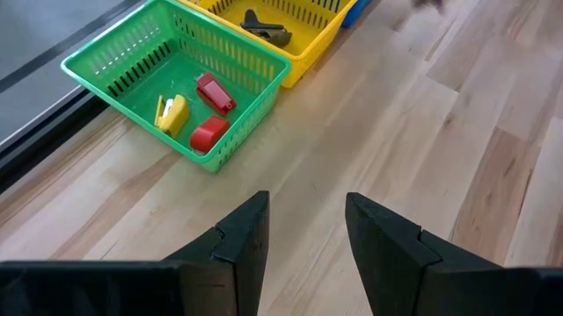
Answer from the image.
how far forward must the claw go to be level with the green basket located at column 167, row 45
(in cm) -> About 21.6 centimetres, forward only.
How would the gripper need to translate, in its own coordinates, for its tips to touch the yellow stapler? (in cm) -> Move the gripper 10.8 centimetres to the left, 1.0 centimetres up and 15.1 centimetres forward.
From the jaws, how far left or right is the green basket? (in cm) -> 13.0 centimetres to the left, approximately.
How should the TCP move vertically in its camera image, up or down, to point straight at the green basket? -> The answer is up.
